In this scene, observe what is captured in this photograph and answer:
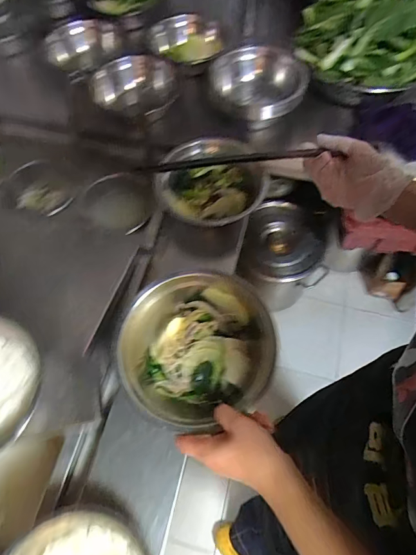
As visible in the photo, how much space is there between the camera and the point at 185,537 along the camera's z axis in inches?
43.77

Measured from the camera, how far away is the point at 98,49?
883 mm

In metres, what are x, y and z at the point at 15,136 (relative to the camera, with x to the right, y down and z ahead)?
(-0.415, -0.305, 0.811)

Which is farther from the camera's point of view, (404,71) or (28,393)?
(404,71)

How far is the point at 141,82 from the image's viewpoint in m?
0.81

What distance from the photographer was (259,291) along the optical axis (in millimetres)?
1185

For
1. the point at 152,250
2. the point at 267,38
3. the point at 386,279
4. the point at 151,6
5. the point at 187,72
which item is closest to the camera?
the point at 152,250

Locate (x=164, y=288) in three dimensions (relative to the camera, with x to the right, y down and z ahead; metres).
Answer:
(-0.056, 0.015, 0.486)

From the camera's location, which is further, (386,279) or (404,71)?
(386,279)

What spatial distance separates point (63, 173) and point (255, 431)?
678mm

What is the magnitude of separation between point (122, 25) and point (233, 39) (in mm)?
279

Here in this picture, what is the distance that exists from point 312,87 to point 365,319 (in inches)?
36.59

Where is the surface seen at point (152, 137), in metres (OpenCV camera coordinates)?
(-0.119, -0.302, 0.810)

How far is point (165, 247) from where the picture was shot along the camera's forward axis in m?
0.68

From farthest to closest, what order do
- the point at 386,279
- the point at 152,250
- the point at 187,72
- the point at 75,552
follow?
the point at 386,279
the point at 187,72
the point at 152,250
the point at 75,552

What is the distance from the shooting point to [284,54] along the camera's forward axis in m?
0.76

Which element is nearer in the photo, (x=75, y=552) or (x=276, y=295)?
(x=75, y=552)

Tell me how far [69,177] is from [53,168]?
3.8cm

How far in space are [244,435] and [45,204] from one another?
66.2cm

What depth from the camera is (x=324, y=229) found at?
1.22 metres

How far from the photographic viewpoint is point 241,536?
3.429ft

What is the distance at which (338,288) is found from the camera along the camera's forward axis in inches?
56.72

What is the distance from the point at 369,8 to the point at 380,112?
0.623 feet
